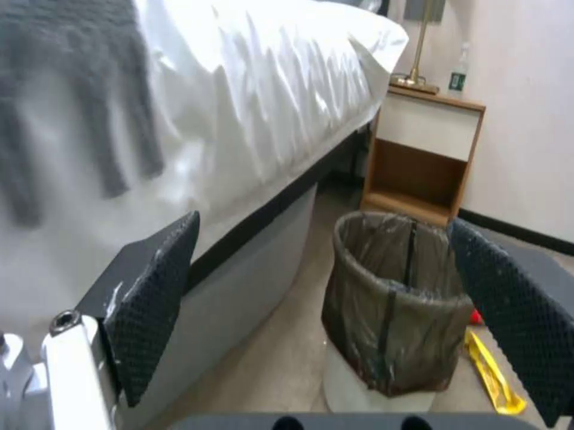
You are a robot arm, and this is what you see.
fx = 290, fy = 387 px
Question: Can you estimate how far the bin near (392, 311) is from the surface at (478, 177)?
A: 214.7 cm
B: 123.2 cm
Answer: B

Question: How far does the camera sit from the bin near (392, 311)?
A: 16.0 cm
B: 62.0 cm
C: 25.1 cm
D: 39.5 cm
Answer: D

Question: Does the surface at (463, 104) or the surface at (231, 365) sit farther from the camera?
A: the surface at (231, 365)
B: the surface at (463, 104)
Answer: B

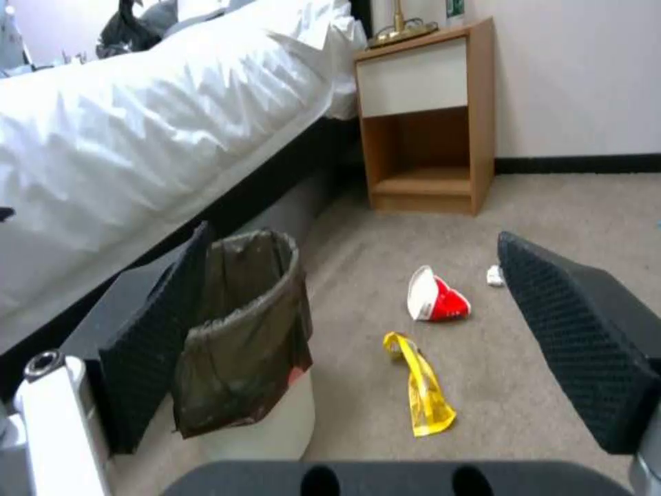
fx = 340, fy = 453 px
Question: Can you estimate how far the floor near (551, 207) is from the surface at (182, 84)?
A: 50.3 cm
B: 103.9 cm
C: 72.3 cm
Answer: B

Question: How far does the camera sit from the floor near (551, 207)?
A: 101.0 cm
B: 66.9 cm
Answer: A

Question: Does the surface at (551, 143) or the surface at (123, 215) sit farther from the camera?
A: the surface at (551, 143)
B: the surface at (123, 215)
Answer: A

